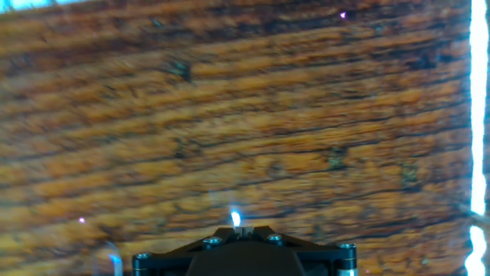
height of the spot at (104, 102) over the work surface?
0 millimetres
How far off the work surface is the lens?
334 millimetres
